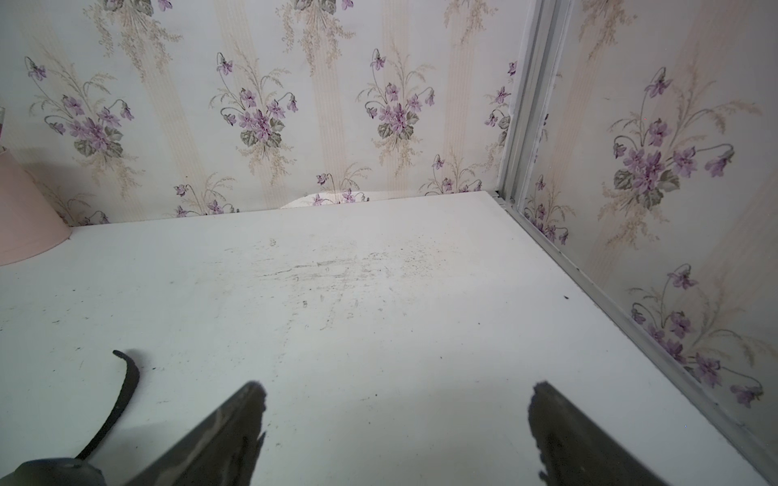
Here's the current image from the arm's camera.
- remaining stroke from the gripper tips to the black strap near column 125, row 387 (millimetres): 78
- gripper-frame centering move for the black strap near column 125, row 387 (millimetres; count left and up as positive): 208, -102
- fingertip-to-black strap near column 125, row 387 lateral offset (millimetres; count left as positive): 208
